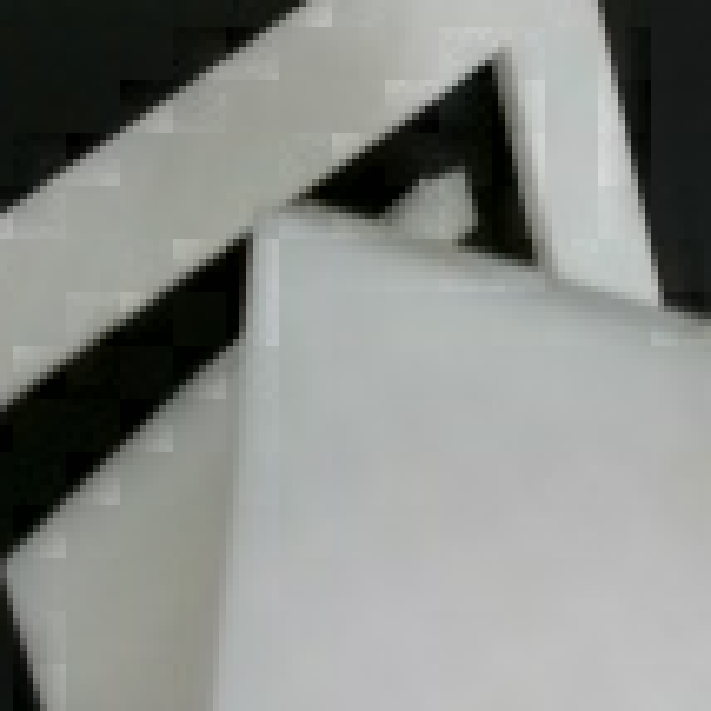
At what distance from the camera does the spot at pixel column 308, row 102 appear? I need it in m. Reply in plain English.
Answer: Relative to the camera, the spot at pixel column 308, row 102 sits at a depth of 0.227 meters.
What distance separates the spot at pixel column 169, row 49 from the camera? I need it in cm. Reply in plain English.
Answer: In camera coordinates, the spot at pixel column 169, row 49 has a depth of 25.1 centimeters.
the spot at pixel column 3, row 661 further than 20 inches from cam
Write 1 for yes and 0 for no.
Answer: 0
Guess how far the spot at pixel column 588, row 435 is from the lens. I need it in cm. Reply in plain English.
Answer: Relative to the camera, the spot at pixel column 588, row 435 sits at a depth of 8.6 centimeters.
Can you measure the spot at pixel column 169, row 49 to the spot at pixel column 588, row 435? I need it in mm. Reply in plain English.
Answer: Going straight from the spot at pixel column 169, row 49 to the spot at pixel column 588, row 435 covers 182 millimeters.
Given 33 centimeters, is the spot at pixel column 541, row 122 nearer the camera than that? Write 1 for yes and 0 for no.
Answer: 1
